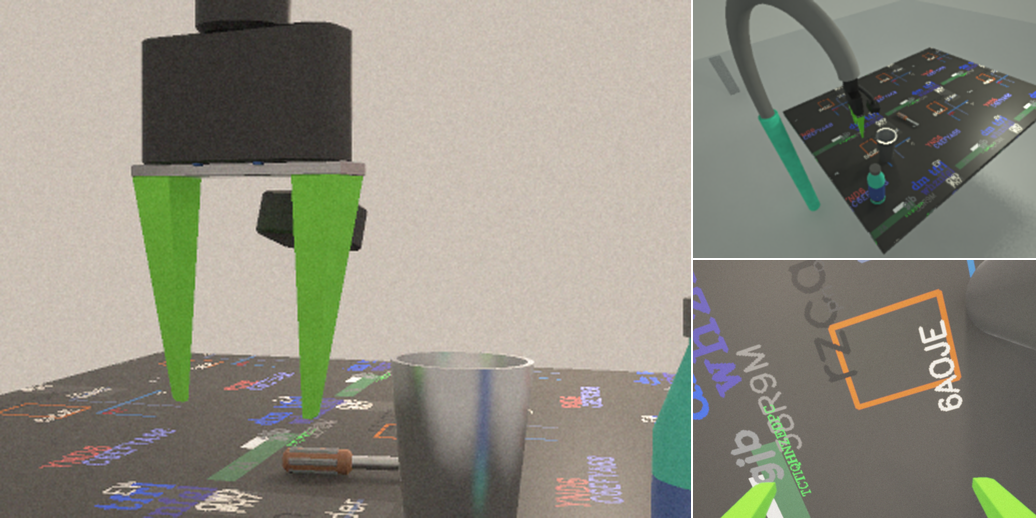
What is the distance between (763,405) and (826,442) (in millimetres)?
51

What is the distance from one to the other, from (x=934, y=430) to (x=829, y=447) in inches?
3.01

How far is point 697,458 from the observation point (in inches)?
7.43

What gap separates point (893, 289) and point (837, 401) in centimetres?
8.1

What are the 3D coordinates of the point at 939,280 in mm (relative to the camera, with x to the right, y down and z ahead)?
(45, -66, 152)

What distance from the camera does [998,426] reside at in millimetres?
175

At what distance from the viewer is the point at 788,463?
7.39 inches

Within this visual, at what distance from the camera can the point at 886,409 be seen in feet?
0.573

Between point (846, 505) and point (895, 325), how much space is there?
0.140m

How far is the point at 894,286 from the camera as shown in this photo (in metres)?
0.154

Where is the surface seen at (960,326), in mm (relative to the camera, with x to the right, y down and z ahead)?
(60, -39, 159)

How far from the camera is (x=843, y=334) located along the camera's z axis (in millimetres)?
162

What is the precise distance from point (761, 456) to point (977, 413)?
15.8 cm

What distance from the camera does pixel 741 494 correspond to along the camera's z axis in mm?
196

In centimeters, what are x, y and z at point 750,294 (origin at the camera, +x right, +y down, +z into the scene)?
(-7.1, -5.9, 15.8)

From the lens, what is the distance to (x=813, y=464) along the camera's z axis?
187mm

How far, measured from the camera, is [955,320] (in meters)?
0.158

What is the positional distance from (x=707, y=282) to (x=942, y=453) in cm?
19.1
